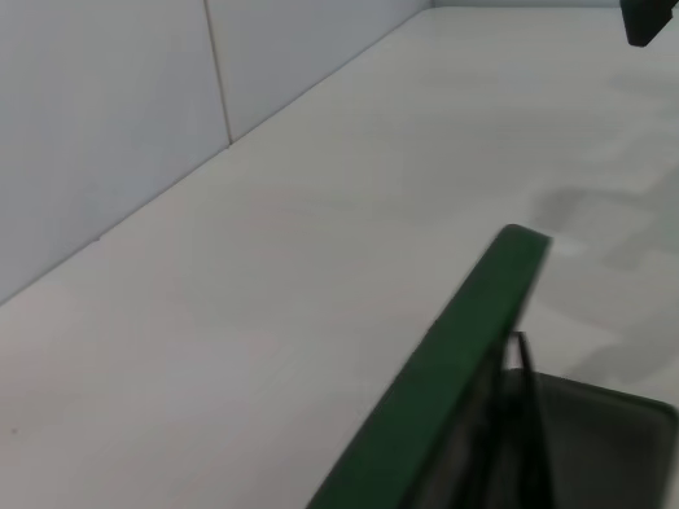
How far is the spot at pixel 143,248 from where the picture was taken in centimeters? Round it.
43 cm

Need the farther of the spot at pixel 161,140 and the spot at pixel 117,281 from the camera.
the spot at pixel 161,140

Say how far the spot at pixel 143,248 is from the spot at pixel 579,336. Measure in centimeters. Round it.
23 cm

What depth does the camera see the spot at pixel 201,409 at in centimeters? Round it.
31 cm

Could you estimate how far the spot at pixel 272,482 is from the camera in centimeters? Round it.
28 cm

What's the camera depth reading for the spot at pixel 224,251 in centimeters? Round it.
42 cm

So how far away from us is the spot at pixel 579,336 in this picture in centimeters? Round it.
33 cm

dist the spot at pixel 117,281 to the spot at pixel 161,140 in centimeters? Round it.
11 cm

